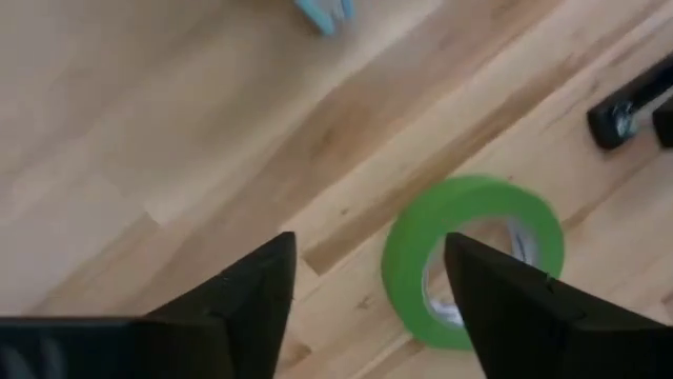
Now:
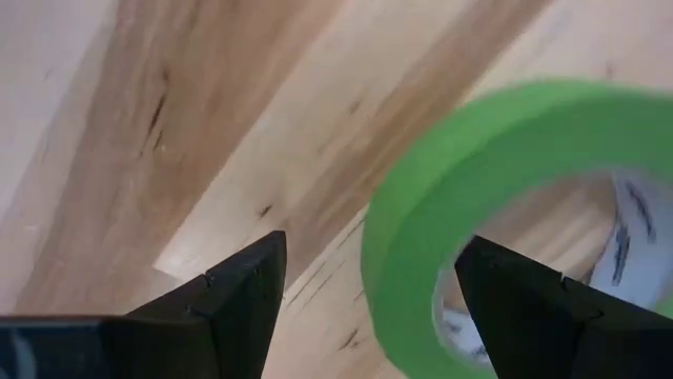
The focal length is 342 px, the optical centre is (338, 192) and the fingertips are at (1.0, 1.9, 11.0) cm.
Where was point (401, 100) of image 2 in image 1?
[422, 170]
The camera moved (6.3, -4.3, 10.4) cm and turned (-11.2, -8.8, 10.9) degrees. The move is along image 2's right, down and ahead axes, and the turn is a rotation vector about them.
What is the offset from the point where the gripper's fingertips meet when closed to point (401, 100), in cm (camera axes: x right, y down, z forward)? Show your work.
Same point in image 1: (422, 170)
Lens distortion: small
Without the rotation = (422, 170) rotated by (11.2, 8.8, -10.9) degrees = (472, 76)
Shift in x = 472 - 401 = 71 px
Pixels from centre = 472 - 338 = 134 px
Depth = (focal length × move right - pixels from centre × move ahead) / shift = (342 × 6.3 - 134 × 10.4) / 71 = (2154.6 - 1393.6) / 71 = 761 / 71 = 10.7 cm
Right of the camera = (x - centre x) × depth / focal length = (401 - 338) × 10.7 / 342 = 2.0 cm
Down from the camera = (y - centre y) × depth / focal length = (100 - 192) × 10.7 / 342 = -2.9 cm
Offset = (right, down, depth) - fingertips = (2.0, -2.9, 10.7) - (1.0, 1.9, 11.0) = (1.0, -4.8, -0.3) cm
Would the fingertips close on that exact spot? no
